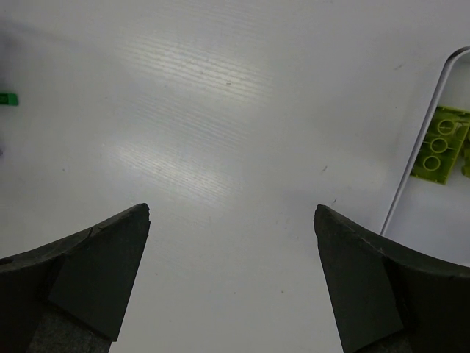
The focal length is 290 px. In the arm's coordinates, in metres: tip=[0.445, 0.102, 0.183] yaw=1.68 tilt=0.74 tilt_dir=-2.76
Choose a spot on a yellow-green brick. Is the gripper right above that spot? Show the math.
Yellow-green brick: pixel (438, 143)
Spot straight below the gripper: (275, 166)
Offset right in the image ≈ 0.145 m
Offset up in the image ≈ 0.027 m
Image right, in the arm's axes = (cos(yaw), sin(yaw)) = (cos(1.68), sin(1.68)) = (-0.109, 0.994)
Image up, in the arm's axes = (-sin(yaw), cos(yaw)) = (-0.994, -0.109)
Move = offset right × image right + offset up × image up = 0.145 × (-0.109, 0.994) + 0.027 × (-0.994, -0.109) = (-0.043, 0.141) m
Target = tip + move = (0.445, 0.102) + (-0.043, 0.141) = (0.402, 0.243) m
Length of the move = √((-0.043)² + 0.141²) = 0.147 m
Lined up (within 0.02 m)? 0.147 ≥ 0.02, so no
